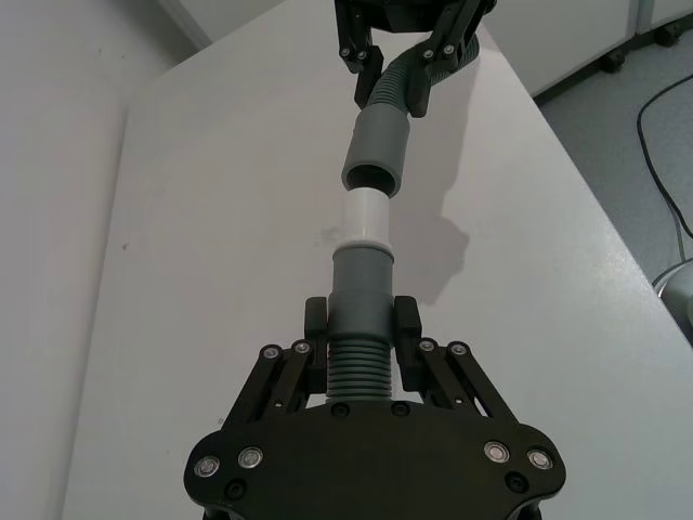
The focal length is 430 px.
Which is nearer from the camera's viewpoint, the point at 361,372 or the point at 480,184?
the point at 361,372

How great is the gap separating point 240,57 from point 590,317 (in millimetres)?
559

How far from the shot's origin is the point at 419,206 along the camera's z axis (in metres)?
0.354

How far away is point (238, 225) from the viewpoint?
0.448 meters

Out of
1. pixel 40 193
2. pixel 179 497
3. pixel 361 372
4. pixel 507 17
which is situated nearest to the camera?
pixel 361 372

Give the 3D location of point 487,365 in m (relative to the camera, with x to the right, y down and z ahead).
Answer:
(0.092, 0.067, 0.274)

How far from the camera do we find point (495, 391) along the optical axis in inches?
5.40

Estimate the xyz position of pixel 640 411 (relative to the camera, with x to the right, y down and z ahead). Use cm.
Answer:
(15.9, 8.1, 22.8)

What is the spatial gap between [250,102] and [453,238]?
1.130 feet

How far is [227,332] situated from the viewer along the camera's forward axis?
0.390 metres

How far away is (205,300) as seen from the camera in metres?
0.424

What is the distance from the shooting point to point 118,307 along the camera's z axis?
0.479 metres

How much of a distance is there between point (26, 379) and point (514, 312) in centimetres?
44.2

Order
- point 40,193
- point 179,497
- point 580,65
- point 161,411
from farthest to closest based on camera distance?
point 580,65 > point 40,193 > point 161,411 > point 179,497

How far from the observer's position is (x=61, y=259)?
0.496 metres

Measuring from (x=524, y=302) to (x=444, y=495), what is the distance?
213mm

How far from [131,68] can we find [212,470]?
0.820 meters

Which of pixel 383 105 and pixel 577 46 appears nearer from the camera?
pixel 383 105

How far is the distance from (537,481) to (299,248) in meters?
0.315

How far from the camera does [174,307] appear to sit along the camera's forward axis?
0.438m

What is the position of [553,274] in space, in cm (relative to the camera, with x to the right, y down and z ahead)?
(13.8, 0.8, 28.2)

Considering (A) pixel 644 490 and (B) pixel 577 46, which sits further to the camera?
(B) pixel 577 46

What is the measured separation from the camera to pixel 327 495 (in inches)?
3.73
